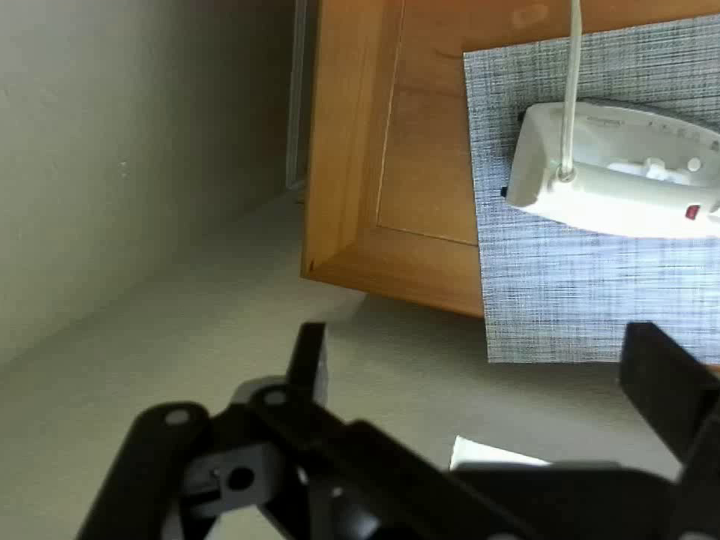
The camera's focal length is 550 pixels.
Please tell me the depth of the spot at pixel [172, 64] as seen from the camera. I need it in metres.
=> 0.732 meters
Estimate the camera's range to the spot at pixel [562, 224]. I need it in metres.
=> 0.548 meters
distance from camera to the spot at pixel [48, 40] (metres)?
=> 0.548 meters
